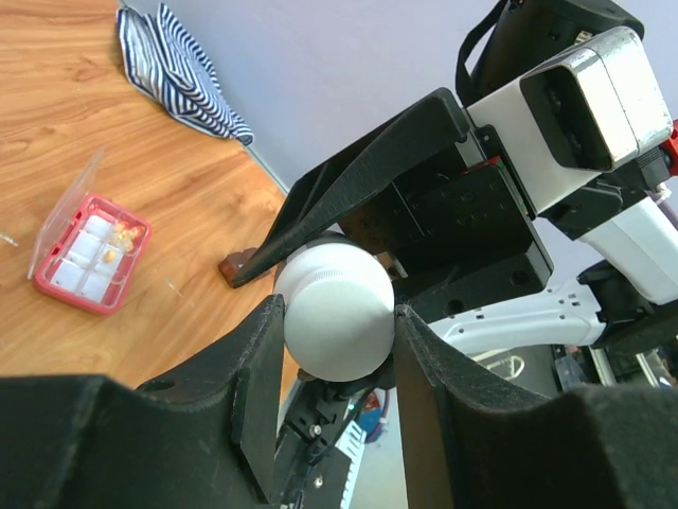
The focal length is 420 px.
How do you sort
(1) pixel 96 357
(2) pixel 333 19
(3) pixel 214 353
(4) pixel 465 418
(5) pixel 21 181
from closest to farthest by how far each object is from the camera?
(4) pixel 465 418
(3) pixel 214 353
(1) pixel 96 357
(5) pixel 21 181
(2) pixel 333 19

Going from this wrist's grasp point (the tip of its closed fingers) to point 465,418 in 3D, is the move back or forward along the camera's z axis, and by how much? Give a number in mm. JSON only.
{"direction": "back", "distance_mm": 94}

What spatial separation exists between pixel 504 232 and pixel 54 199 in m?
0.393

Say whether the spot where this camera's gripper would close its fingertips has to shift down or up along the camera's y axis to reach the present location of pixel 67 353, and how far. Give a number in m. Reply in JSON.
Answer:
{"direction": "down", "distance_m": 0.057}

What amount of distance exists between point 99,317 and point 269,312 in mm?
301

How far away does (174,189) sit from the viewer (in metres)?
0.498

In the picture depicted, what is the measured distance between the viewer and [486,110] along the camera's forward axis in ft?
0.583

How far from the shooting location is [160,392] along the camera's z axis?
0.222ft

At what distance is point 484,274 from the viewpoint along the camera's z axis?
18.6 cm

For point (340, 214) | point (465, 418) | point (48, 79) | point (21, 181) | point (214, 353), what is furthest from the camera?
point (48, 79)

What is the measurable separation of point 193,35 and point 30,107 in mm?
361

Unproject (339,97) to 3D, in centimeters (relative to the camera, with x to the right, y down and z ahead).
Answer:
(-1.0, -26.3, 67.5)

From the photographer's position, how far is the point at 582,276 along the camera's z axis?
460mm

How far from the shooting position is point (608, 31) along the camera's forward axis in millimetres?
135

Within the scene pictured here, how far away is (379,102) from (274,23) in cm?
20.5

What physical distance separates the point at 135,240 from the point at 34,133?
0.455 feet

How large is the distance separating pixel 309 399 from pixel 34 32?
516mm

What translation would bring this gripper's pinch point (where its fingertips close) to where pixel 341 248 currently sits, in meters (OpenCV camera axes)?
(-0.001, -0.022, 0.012)

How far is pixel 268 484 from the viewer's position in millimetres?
97

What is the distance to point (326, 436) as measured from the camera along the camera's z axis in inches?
18.43

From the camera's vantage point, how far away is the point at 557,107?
149 millimetres

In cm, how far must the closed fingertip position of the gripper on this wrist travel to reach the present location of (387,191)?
8.3

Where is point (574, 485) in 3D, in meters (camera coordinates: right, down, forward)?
(0.020, 0.020, 0.035)

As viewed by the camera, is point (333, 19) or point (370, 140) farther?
point (333, 19)

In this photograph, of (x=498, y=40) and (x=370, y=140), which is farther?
(x=498, y=40)

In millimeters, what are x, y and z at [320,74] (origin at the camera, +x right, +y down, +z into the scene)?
(-41, -296, 666)

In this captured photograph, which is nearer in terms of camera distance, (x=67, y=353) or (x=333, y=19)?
(x=67, y=353)
